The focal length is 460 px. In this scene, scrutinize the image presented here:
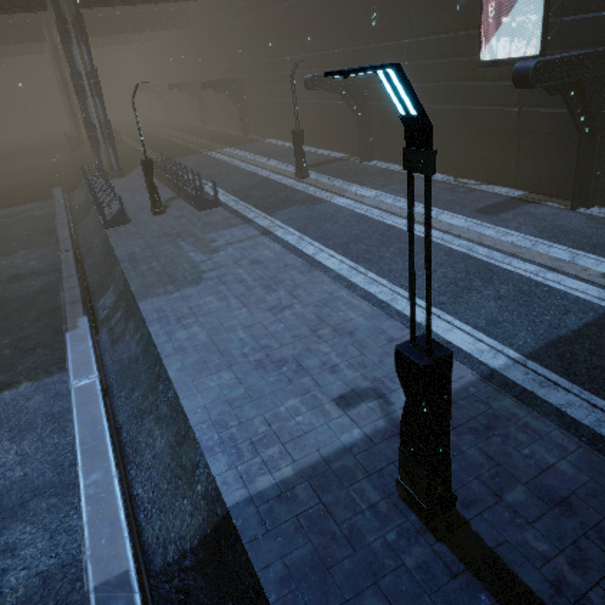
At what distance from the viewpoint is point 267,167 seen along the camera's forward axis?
26.6 meters

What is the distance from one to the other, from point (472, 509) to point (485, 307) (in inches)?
212

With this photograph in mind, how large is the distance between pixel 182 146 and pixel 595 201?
103 feet

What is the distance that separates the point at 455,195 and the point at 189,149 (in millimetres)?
24658

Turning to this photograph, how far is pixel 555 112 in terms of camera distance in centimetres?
1538

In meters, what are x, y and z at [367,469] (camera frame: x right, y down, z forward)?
(0.95, 2.45, 7.28)

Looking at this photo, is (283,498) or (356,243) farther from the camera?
(356,243)

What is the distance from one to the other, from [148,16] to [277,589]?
1967 inches

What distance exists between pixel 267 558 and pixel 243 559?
429 millimetres

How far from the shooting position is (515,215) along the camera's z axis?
15.6 metres

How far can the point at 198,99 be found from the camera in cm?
4708

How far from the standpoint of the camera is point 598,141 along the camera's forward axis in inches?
564

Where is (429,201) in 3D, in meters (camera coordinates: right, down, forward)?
(1.24, -1.02, 4.48)

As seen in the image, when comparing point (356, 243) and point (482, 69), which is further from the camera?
point (482, 69)

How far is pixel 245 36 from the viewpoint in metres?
34.2

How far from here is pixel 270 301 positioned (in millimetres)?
12113

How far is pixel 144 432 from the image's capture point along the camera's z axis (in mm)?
9666

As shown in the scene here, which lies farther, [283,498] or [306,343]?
[306,343]

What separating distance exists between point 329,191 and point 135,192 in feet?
37.0

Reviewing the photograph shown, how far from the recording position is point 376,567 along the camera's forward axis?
605 cm

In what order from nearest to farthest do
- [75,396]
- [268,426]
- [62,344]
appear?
1. [268,426]
2. [75,396]
3. [62,344]

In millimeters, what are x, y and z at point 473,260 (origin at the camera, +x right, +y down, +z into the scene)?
(4759, -1261, 13002)

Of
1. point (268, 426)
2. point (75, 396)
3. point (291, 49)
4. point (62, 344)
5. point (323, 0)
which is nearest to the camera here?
point (268, 426)
